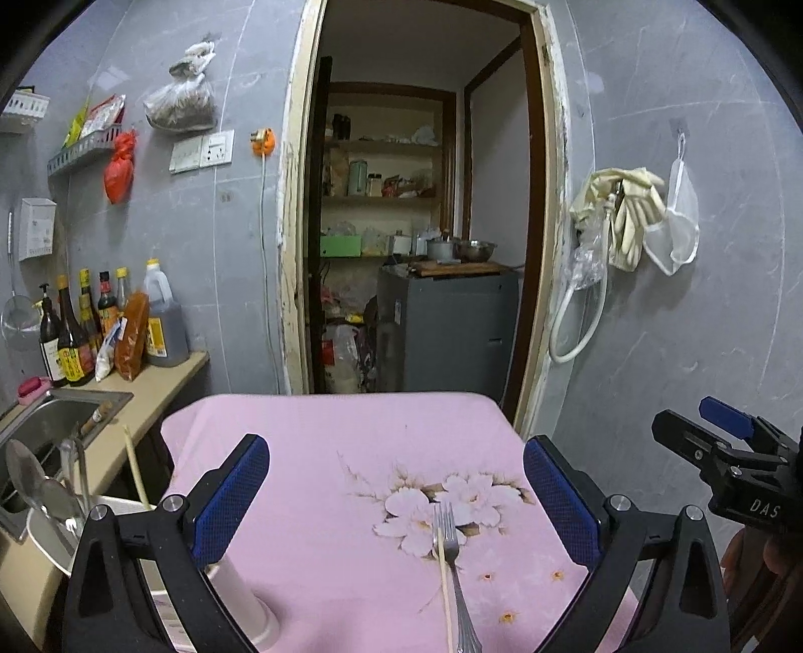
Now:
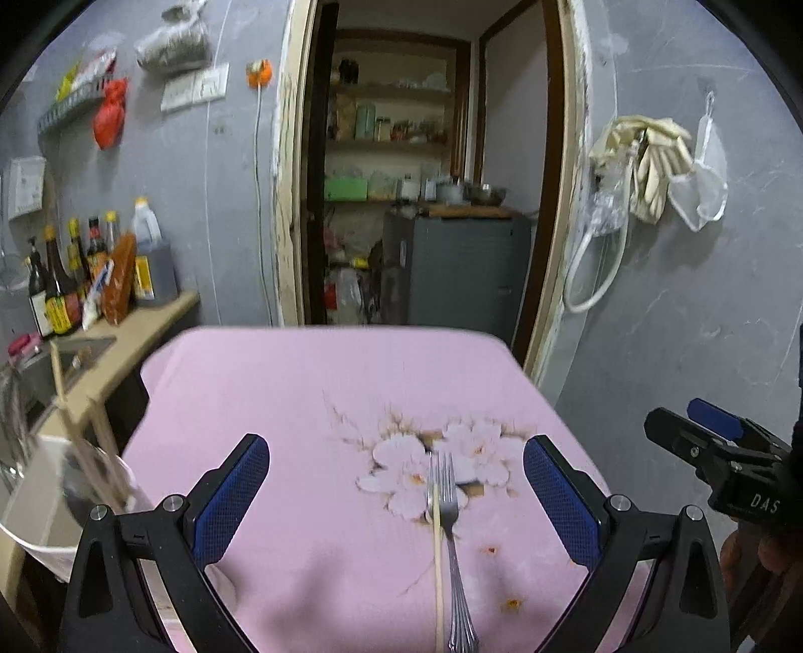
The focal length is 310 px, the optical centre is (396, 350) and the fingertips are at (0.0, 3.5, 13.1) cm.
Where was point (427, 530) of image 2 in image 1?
[434, 563]
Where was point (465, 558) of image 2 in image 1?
[466, 584]
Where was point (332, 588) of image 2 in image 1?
[358, 614]
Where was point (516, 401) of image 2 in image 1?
[506, 454]
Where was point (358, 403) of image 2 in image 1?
[369, 463]
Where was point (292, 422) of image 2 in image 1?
[312, 480]
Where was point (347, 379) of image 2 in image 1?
[357, 442]
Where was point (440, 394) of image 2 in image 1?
[439, 452]
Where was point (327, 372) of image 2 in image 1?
[340, 436]
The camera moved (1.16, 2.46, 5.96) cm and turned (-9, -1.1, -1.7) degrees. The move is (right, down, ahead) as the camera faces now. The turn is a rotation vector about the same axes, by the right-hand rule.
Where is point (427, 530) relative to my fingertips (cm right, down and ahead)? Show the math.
Match in image 1: (434, 563)
Lens distortion: too large to triangulate
Estimated depth ≈ 21.2 cm
Right of the camera ≈ 2.4 cm
Down from the camera ≈ 14.1 cm
Offset = (right, down, depth) - fingertips = (2.4, 14.1, 21.2) - (0.0, 3.5, 13.1) = (2.4, 10.6, 8.1) cm
Is that point where the fingertips would close? no
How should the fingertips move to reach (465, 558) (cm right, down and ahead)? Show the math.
Match in image 1: (466, 584)
Lens distortion: too large to triangulate
Estimated depth ≈ 18.6 cm
Right of the camera ≈ 5.0 cm
Down from the camera ≈ 15.3 cm
Offset = (right, down, depth) - fingertips = (5.0, 15.3, 18.6) - (0.0, 3.5, 13.1) = (5.0, 11.8, 5.5) cm
Is that point where the fingertips would close? no
